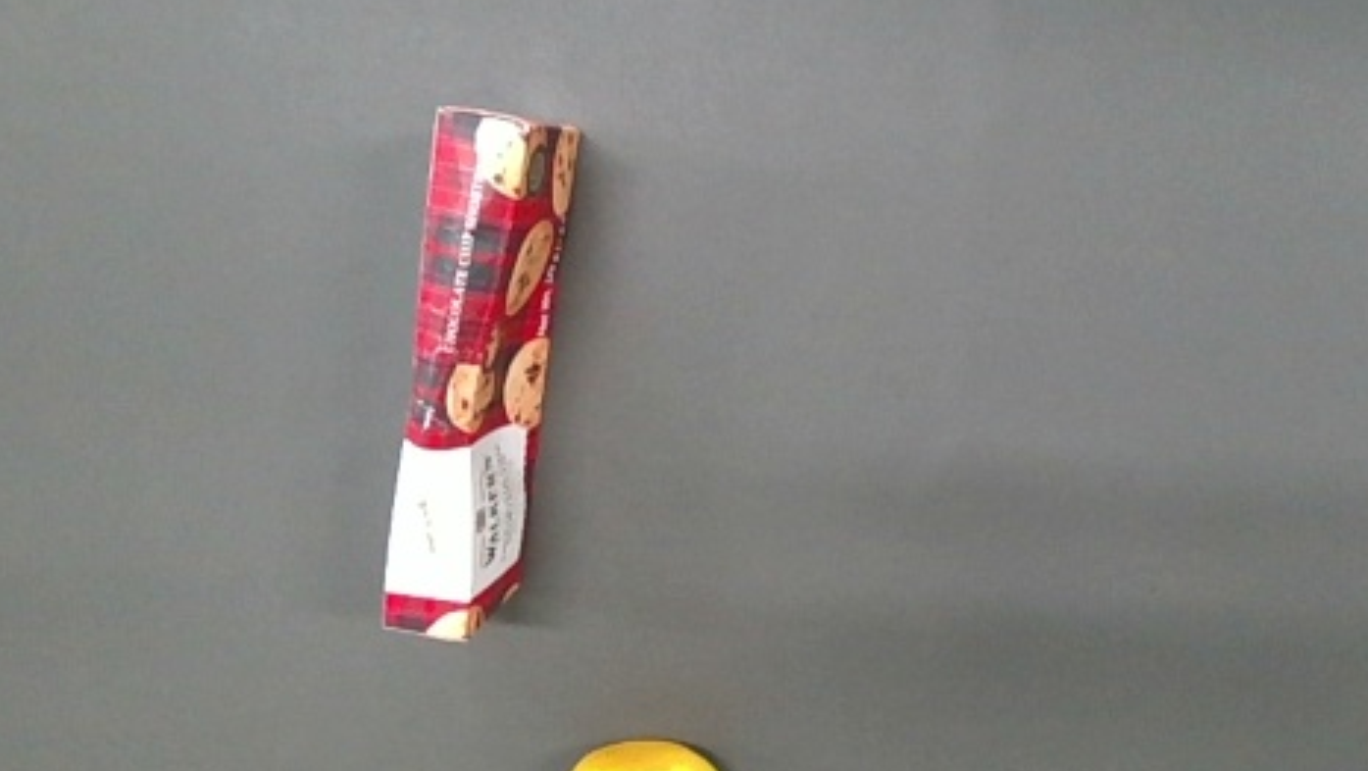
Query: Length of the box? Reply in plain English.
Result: Roughly 228 mm.
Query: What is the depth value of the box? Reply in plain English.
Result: Looks like 466 mm.
